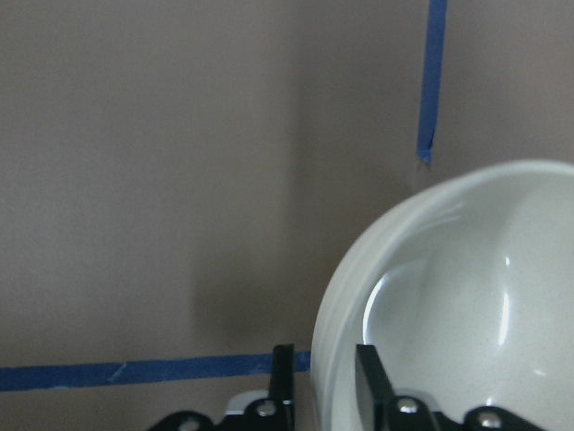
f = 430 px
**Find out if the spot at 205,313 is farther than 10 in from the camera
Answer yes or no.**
No

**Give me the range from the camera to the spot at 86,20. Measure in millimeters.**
166 mm

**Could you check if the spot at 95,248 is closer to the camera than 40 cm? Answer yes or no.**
Yes

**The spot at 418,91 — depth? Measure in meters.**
0.204 m

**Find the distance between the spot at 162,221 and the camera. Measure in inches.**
7.1 in

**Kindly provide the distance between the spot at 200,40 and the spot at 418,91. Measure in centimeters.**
10.3 cm

